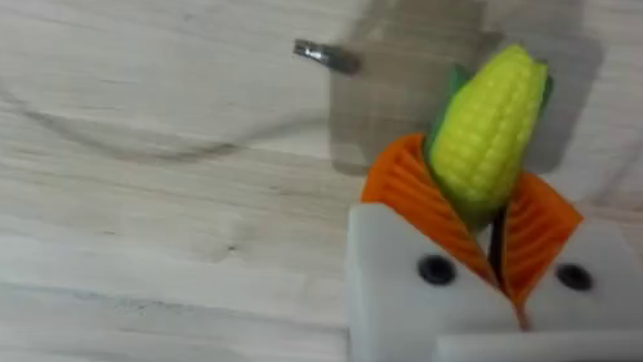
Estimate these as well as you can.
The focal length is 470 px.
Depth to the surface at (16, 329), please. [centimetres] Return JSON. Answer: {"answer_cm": 28.8}
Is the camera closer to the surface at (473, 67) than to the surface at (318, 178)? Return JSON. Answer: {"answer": true}
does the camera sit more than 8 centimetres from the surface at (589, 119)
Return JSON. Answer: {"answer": true}
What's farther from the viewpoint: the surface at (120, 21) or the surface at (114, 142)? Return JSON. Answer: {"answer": "surface at (114, 142)"}
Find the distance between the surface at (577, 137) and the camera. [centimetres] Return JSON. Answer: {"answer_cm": 20.2}
